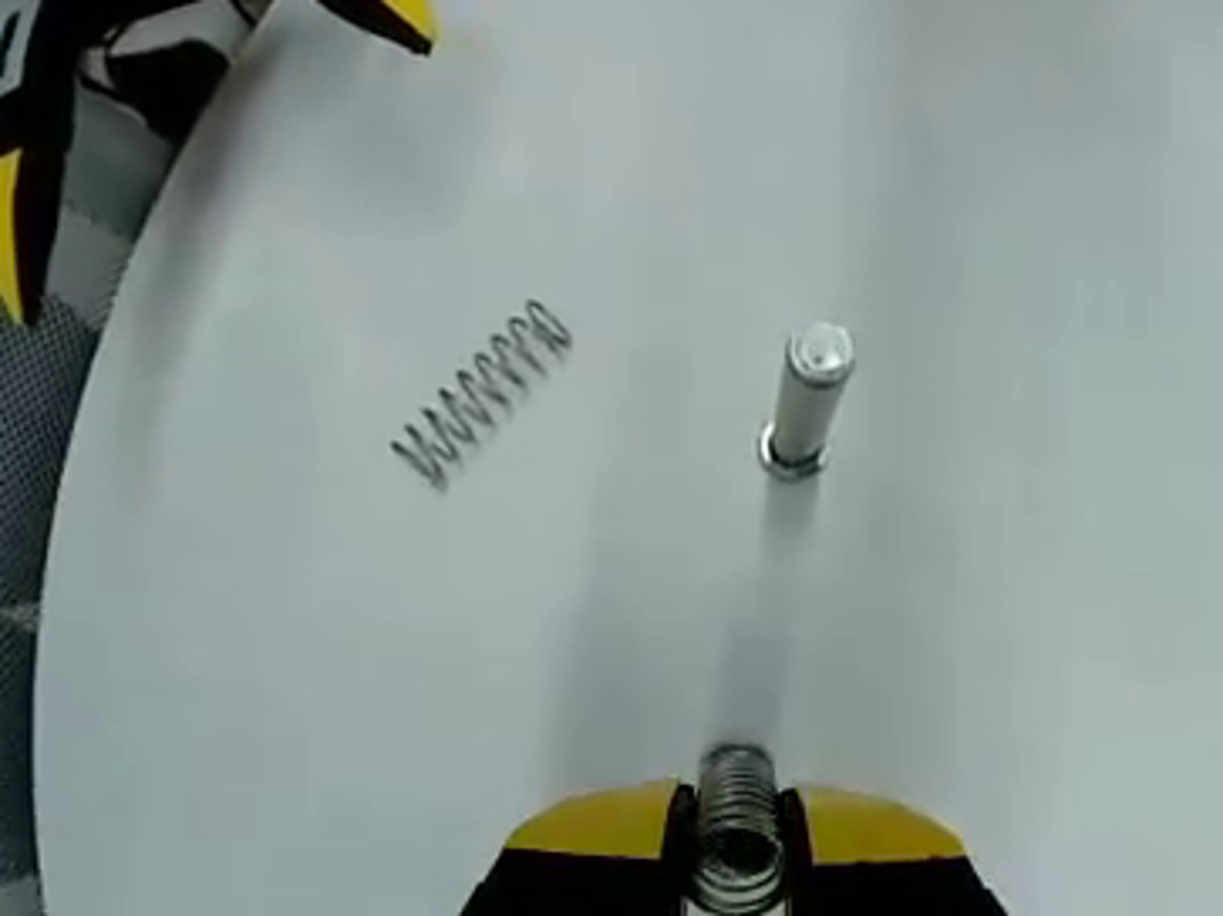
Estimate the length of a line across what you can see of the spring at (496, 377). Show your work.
Real size: about 5.4 cm
Edge pixels: (415, 466), (554, 315)
Size in pixels = sqrt((554 - 415)^2 + (466 - 315)^2) = 205 px
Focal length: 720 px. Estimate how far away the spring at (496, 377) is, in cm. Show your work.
Distance from the camera = focal length * real size / size in pixels = 720 * 5.4 / 205 = 19.0 cm
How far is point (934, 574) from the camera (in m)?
0.17
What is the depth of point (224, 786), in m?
0.15
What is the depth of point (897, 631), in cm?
16.2
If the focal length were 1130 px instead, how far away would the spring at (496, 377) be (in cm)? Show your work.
Distance from the camera = focal length * real size / size in pixels = 1130 * 5.4 / 205 = 29.8 cm
